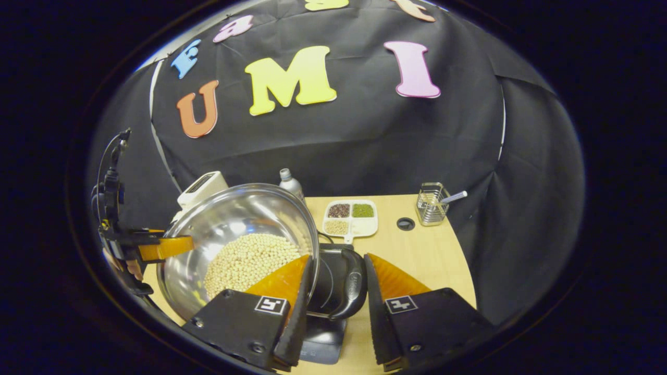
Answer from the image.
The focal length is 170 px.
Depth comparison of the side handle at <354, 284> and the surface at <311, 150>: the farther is the surface at <311, 150>.
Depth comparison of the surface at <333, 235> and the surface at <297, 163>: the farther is the surface at <297, 163>.
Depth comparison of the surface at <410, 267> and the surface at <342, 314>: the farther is the surface at <410, 267>.
